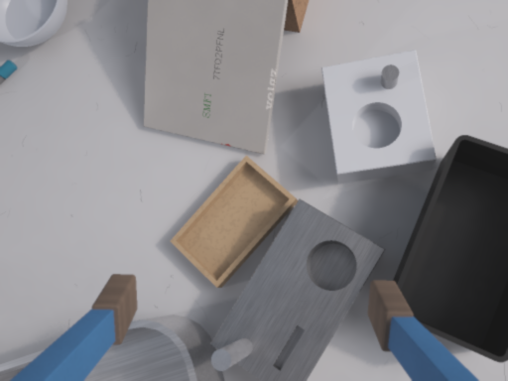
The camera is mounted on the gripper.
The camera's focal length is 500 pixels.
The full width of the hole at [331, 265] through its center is 3 centimeters.
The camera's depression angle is 74°.
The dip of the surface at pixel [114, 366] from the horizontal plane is 0°.
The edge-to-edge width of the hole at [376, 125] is 3 centimeters.
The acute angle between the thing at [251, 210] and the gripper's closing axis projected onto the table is 49°.
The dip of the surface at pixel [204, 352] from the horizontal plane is 90°.
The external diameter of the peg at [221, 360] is 1 centimeter.
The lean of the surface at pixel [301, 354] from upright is 90°.
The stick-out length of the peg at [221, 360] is 5 centimeters.
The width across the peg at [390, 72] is 1 centimeter.
